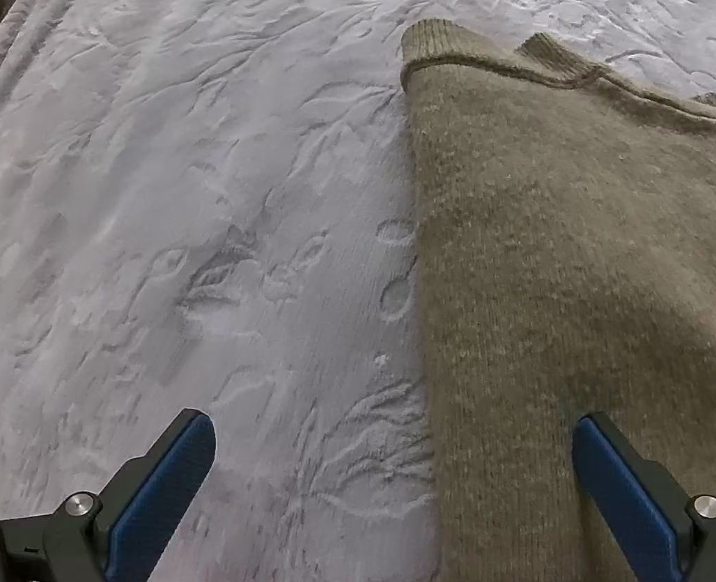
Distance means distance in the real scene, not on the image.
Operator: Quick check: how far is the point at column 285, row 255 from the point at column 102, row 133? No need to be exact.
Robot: ~5 in
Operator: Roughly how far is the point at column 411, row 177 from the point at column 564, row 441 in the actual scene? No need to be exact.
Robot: ~4 in
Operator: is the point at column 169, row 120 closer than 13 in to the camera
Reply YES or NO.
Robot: YES
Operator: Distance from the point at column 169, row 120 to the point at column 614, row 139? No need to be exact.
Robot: ~8 in
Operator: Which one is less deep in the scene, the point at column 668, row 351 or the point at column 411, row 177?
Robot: the point at column 668, row 351
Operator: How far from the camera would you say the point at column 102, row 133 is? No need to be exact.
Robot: ~8 in
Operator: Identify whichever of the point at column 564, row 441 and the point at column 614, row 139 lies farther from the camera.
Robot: the point at column 614, row 139
